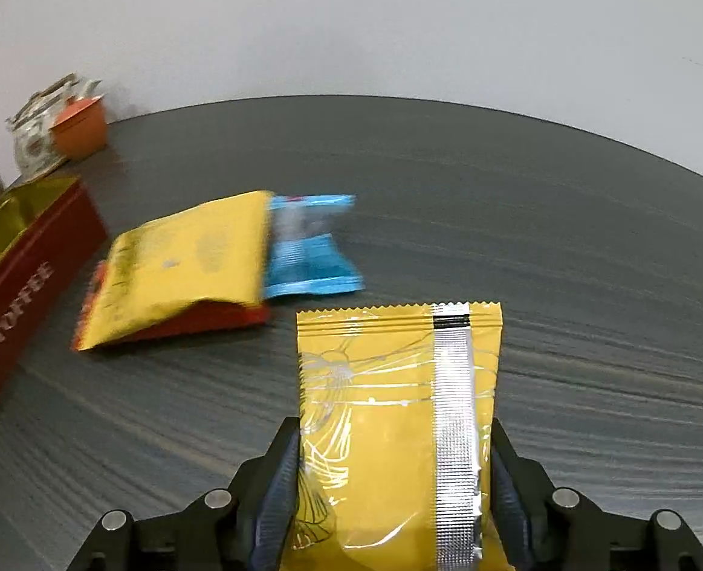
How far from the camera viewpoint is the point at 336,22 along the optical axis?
1.086ft

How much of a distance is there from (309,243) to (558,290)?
126 millimetres

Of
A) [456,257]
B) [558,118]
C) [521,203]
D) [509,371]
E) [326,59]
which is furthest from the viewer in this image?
[326,59]

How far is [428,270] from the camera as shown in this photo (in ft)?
0.604

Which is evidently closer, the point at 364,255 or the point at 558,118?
the point at 364,255

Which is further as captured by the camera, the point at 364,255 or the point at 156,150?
the point at 156,150

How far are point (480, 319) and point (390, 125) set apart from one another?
0.254 metres

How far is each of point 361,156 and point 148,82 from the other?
1.313ft

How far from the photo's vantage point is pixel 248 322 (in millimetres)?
161

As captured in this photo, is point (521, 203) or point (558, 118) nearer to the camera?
point (521, 203)

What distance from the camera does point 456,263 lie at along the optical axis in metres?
0.187

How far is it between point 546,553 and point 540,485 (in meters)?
0.020

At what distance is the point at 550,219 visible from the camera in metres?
0.213

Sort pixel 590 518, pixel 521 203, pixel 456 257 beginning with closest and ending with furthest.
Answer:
pixel 590 518, pixel 456 257, pixel 521 203

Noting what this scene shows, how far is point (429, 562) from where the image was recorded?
7.9 cm

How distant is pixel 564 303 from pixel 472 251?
56 mm

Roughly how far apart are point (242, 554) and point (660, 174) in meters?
0.442

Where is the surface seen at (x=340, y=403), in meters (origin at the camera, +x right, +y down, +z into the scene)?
(-0.004, 0.036, 0.110)

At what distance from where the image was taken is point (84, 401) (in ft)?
0.470

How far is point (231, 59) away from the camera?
387mm

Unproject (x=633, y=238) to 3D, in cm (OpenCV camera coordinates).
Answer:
(18.9, -3.8, 20.0)

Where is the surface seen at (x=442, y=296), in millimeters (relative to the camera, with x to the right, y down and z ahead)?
(43, 5, 172)

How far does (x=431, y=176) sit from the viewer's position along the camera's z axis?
25.0 cm
